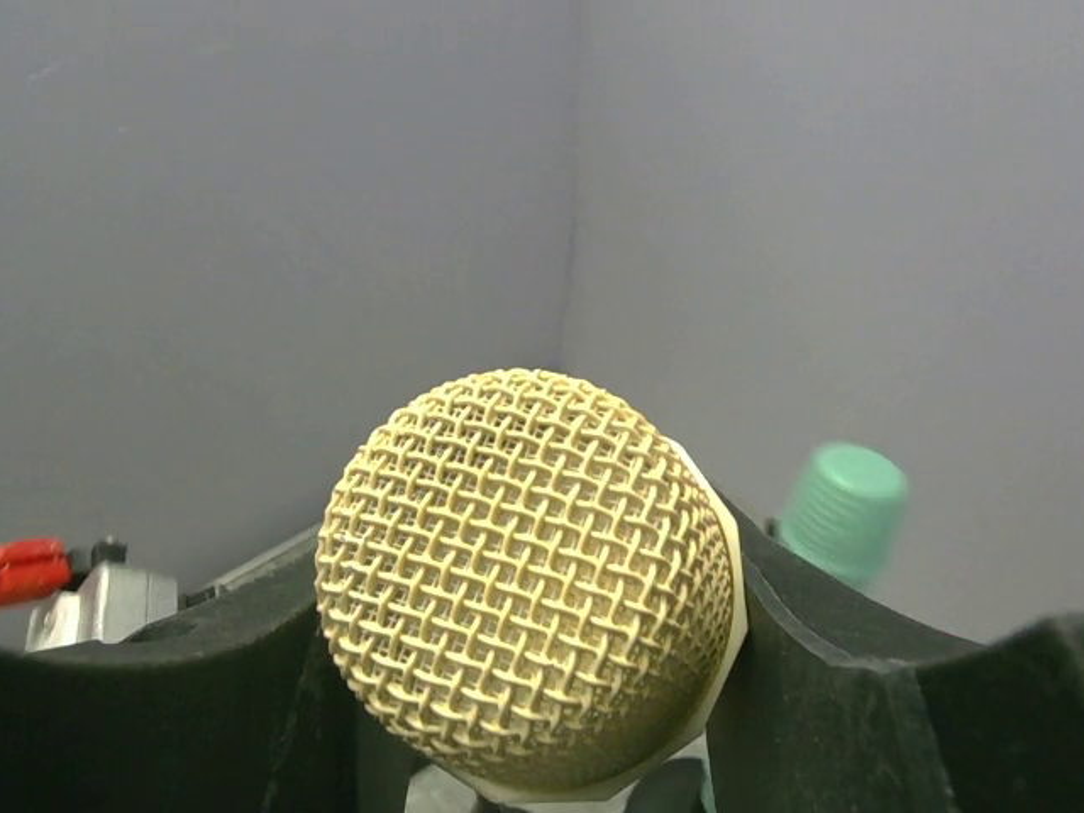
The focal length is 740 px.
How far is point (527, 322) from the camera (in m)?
0.883
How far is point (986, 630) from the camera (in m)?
0.656
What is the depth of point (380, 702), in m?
0.074
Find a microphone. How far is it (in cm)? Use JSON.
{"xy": [532, 571], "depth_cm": 7.4}
